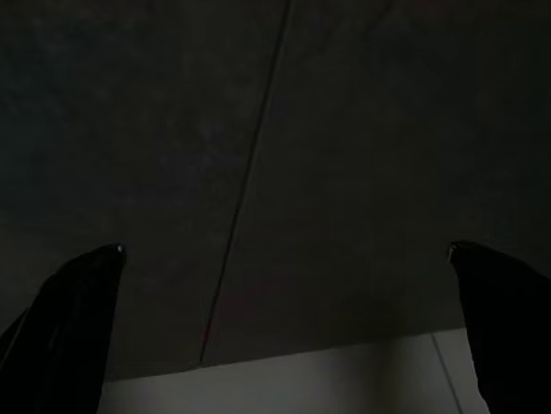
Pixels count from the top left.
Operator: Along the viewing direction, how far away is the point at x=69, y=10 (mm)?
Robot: 222 mm.
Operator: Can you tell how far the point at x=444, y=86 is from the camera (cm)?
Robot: Roughly 32.3 cm from the viewpoint.
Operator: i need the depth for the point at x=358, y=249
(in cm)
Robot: 47.9 cm or so.
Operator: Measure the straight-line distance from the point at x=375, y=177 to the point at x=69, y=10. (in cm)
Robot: My estimate is 23.4 cm.
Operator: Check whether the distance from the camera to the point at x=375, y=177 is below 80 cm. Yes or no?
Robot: yes
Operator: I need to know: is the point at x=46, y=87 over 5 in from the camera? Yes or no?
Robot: yes
